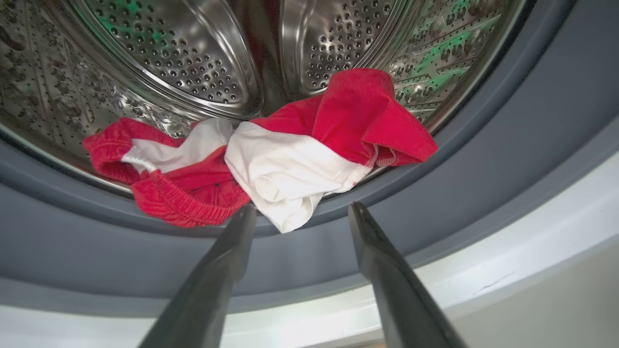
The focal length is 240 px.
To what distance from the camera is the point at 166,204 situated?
176 millimetres

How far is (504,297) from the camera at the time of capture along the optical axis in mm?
176

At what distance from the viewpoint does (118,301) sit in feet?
0.44

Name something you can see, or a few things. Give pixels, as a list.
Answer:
- clothes (290,159)
- grey rubber ring (484,169)
- steel drum (193,73)

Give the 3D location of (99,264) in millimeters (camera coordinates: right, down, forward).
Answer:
(-125, 58, 138)

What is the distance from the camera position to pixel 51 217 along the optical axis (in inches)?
5.16

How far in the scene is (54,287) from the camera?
0.12m

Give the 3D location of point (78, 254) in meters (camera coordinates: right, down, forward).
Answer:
(-0.133, 0.050, 0.132)

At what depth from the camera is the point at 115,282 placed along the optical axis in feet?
0.45

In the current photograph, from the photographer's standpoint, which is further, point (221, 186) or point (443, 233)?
point (221, 186)

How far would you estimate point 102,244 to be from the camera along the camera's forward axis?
0.15 metres

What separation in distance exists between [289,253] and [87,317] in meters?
0.13

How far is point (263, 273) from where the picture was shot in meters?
0.18

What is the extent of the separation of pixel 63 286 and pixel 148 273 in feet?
0.14

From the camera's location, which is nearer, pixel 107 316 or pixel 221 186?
pixel 107 316

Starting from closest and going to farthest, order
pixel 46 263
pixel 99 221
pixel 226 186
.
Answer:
1. pixel 46 263
2. pixel 99 221
3. pixel 226 186

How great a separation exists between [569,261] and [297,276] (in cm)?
18.7
